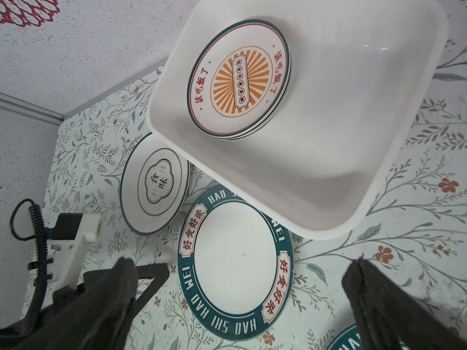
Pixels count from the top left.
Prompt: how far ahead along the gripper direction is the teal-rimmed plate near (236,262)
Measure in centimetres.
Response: 14.6

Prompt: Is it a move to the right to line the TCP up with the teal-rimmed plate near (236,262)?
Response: no

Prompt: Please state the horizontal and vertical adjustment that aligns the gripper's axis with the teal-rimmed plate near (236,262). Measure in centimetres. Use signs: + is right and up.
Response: [-1.5, -18.2]

